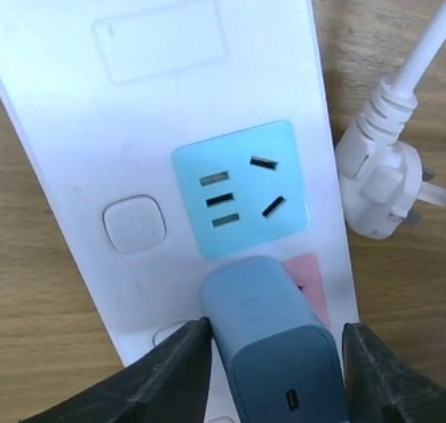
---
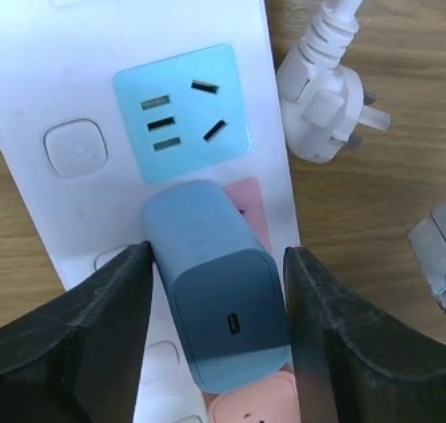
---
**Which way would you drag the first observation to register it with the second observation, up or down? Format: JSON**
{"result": "up"}

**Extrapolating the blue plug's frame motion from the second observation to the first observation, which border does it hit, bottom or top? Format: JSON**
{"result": "bottom"}

